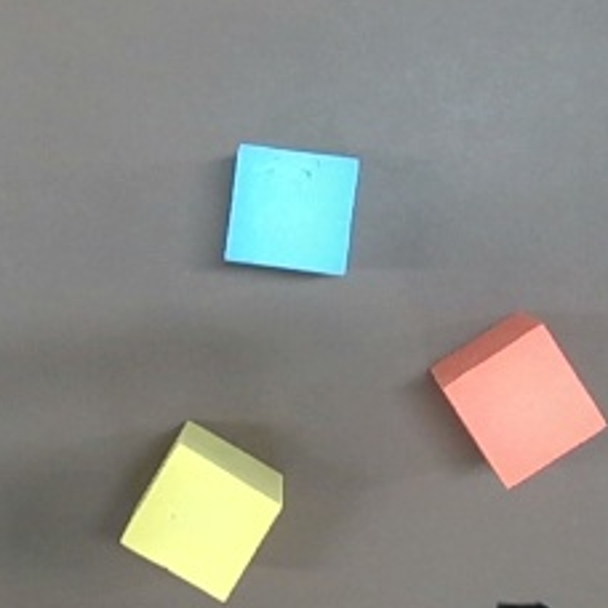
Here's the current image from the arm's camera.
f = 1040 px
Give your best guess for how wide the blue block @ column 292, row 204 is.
5.8 cm
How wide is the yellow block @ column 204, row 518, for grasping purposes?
6.3 cm
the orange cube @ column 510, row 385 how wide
6.1 cm
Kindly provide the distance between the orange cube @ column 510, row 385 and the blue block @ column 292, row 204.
14.4 cm
